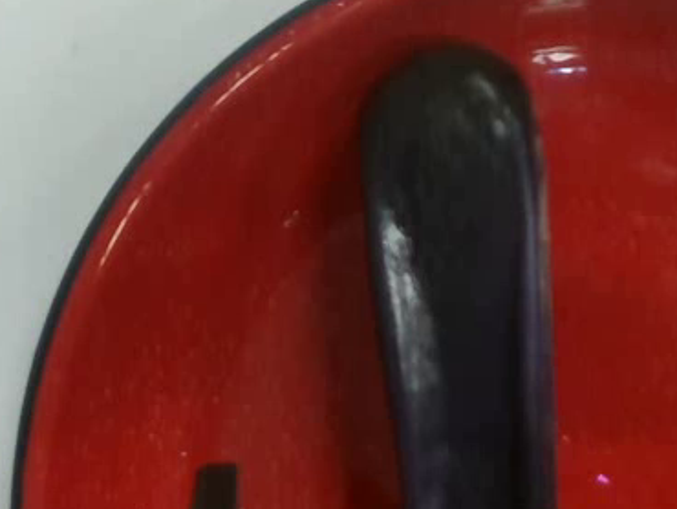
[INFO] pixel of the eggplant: [460, 317]
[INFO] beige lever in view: no
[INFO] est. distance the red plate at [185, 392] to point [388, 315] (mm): 56
